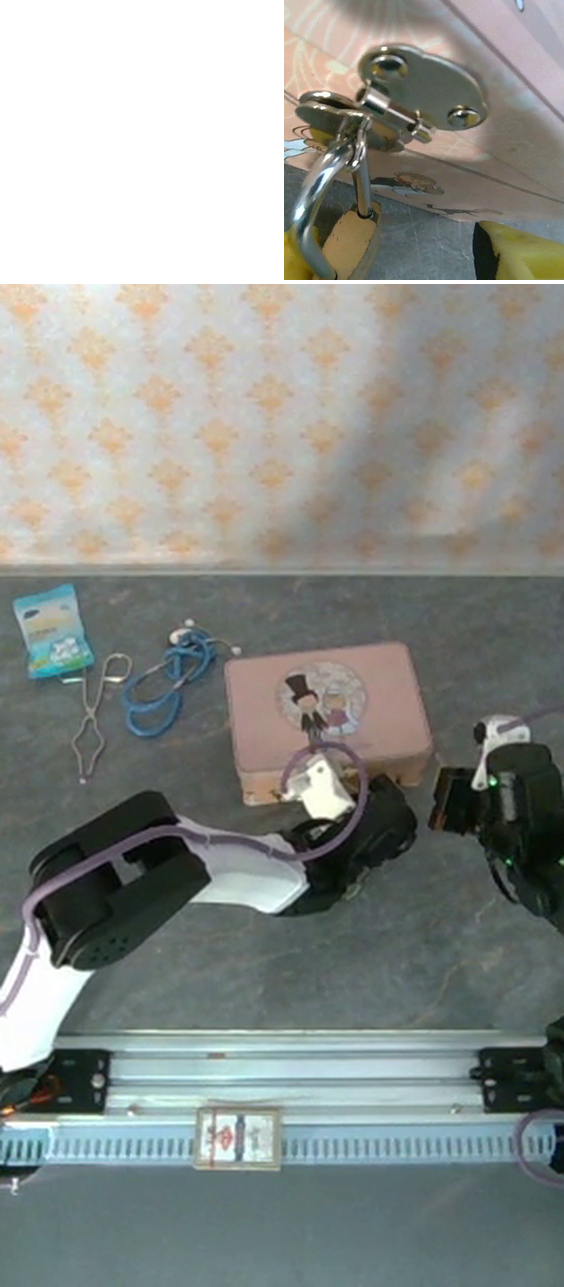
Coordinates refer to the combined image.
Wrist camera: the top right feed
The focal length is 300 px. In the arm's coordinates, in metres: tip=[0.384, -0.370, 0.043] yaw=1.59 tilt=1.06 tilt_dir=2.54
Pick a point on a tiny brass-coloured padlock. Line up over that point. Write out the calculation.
Tiny brass-coloured padlock: pixel (351, 236)
Where the gripper would land: (388, 238)
Offset right in the image ≈ -0.015 m
Offset up in the image ≈ 0.000 m
Image right, in the arm's axes = (cos(yaw), sin(yaw)) = (cos(1.59), sin(1.59)) = (-0.019, 1.000)
Image up, in the arm's axes = (-sin(yaw), cos(yaw)) = (-1.000, -0.019)
Move = offset right × image right + offset up × image up = -0.015 × (-0.019, 1.000) + 0.000 × (-1.000, -0.019) = (0.000, -0.015) m
New position = tip + move = (0.384, -0.370) + (0.000, -0.015) = (0.384, -0.385) m
Distance to move = √(0.000² + (-0.015)²) = 0.015 m
Already lined up (within 0.02 m)? 0.015 < 0.02, so yes
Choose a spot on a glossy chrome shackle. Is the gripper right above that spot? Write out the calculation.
Glossy chrome shackle: pixel (308, 199)
Where the gripper would land: (388, 238)
Offset right in the image ≈ -0.044 m
Offset up in the image ≈ 0.007 m
Image right, in the arm's axes = (cos(yaw), sin(yaw)) = (cos(1.59), sin(1.59)) = (-0.019, 1.000)
Image up, in the arm's axes = (-sin(yaw), cos(yaw)) = (-1.000, -0.019)
Move = offset right × image right + offset up × image up = -0.044 × (-0.019, 1.000) + 0.007 × (-1.000, -0.019) = (-0.006, -0.044) m
New position = tip + move = (0.384, -0.370) + (-0.006, -0.044) = (0.378, -0.414) m
Distance to move = √((-0.006)² + (-0.044)²) = 0.044 m
Lined up (within 0.02 m)? 0.044 ≥ 0.02, so no
